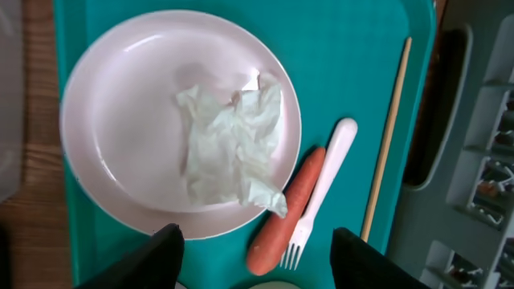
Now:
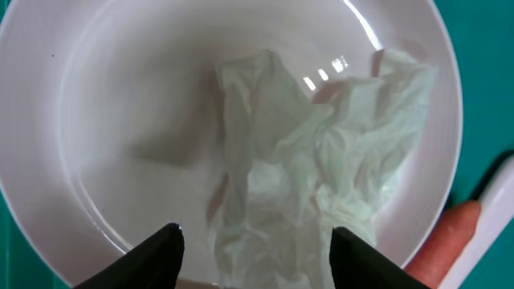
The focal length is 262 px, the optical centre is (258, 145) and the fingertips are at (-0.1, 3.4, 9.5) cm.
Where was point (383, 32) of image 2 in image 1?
[258, 65]
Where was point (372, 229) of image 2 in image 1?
[269, 167]
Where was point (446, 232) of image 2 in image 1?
[308, 165]
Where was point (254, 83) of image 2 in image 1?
[195, 99]
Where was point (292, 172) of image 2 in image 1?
[221, 141]
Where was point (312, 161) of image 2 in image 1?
[231, 134]
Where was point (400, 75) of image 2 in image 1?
[266, 87]
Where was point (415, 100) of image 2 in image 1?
[272, 98]
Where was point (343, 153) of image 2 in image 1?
[245, 128]
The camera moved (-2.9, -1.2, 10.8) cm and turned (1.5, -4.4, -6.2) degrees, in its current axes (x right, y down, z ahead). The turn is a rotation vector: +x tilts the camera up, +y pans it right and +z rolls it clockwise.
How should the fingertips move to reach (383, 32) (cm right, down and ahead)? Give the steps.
Match in image 1: (258, 65)
Lens distortion: small
With the camera's turn undone = (258, 65) rotated by (-1.5, 4.4, 6.2) degrees = (286, 74)
Parallax in x = 286 - 383 = -97 px
Pixels from centre = 286 - 258 = 28 px
Depth = (focal length * move right - pixels from centre * move ahead) / parallax = (262 * (-2.9) - 28 * 10.8) / (-97) = (-759.8 - 302.4) / (-97) = -1062.2 / (-97) = 11.0 cm
Right of the camera = (x - centre x) * depth / focal length = (383 - 258) * 11.0 / 262 = 5.2 cm
Down from the camera = (y - centre y) * depth / focal length = (32 - 145) * 11.0 / 262 = -4.7 cm
From the fingertips = (right, down, depth) - fingertips = (5.2, -4.7, 11.0) - (-0.1, 3.4, 9.5) = (5.3, -8.1, 1.5) cm
Between the fingers? no
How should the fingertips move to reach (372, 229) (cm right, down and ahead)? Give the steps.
Match in image 1: (269, 167)
Lens distortion: small
With the camera's turn undone = (269, 167) rotated by (-1.5, 4.4, 6.2) degrees = (286, 176)
Parallax in x = 286 - 372 = -86 px
Pixels from centre = 286 - 258 = 28 px
Depth = (focal length * move right - pixels from centre * move ahead) / parallax = (262 * (-2.9) - 28 * 10.8) / (-86) = (-759.8 - 302.4) / (-86) = -1062.2 / (-86) = 12.4 cm
Right of the camera = (x - centre x) * depth / focal length = (372 - 258) * 12.4 / 262 = 5.4 cm
Down from the camera = (y - centre y) * depth / focal length = (229 - 145) * 12.4 / 262 = 4.0 cm
From the fingertips = (right, down, depth) - fingertips = (5.4, 4.0, 12.4) - (-0.1, 3.4, 9.5) = (5.5, 0.6, 2.9) cm
Between the fingers? no
